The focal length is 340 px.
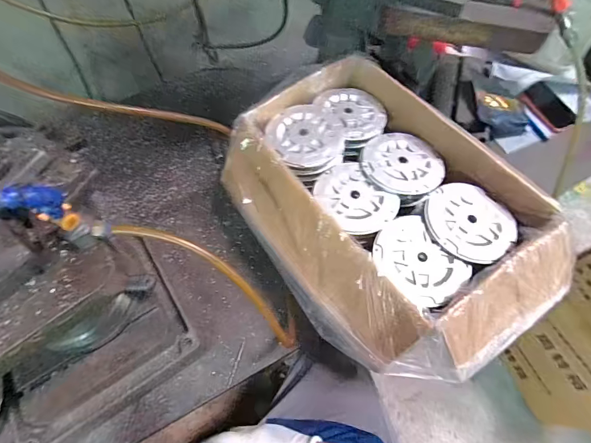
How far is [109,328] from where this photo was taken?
1.796 ft

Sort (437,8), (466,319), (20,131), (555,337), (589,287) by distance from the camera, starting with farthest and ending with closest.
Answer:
1. (555,337)
2. (589,287)
3. (20,131)
4. (437,8)
5. (466,319)

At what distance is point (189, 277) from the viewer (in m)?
0.70

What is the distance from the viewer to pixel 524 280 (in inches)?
18.76

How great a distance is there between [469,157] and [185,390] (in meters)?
0.62

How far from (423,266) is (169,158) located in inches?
24.80

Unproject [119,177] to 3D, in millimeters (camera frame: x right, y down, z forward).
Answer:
(-410, -102, 804)

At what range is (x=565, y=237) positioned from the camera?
18.52 inches

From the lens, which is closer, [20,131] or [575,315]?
[20,131]

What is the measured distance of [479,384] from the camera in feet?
3.76

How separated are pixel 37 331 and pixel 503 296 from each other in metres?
0.55

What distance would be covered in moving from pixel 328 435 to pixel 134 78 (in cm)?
103.4

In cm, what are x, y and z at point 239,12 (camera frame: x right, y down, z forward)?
(-17.3, -65.2, 107.3)

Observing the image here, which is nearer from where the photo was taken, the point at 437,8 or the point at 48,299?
the point at 48,299

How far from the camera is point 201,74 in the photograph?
942 mm

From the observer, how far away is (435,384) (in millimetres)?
1149

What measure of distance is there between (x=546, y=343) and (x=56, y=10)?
1.51m

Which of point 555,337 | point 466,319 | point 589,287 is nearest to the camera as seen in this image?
point 466,319

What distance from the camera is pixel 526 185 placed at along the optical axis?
1.664 ft

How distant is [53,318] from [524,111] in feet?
3.27

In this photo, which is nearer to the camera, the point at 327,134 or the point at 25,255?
the point at 25,255

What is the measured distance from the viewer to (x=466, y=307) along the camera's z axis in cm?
43.4

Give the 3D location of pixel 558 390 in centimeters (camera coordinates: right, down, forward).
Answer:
(75.6, 48.4, 98.8)
